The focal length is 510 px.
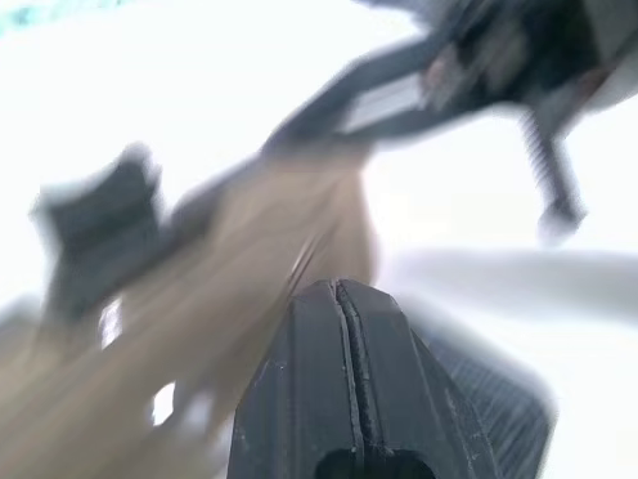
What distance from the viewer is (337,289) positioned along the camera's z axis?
0.084 metres

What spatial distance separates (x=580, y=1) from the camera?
0.512 ft

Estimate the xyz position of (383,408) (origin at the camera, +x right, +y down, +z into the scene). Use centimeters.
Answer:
(0.8, 2.0, 6.0)

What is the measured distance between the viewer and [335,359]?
0.066m

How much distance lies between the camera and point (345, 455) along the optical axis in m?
0.056

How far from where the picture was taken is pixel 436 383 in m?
0.066

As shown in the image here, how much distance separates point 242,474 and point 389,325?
0.030 m

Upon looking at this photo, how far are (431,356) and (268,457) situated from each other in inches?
1.06

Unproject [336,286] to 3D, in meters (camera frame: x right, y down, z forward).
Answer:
(0.003, 0.008, 0.084)

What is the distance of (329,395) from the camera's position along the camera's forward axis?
0.061 m

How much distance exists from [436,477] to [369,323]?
0.080 feet

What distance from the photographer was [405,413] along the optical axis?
0.198ft

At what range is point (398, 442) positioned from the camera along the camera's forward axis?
0.186 feet

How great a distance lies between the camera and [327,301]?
0.079m

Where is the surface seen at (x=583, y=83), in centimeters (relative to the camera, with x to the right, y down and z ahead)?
(8.3, -4.9, 16.4)
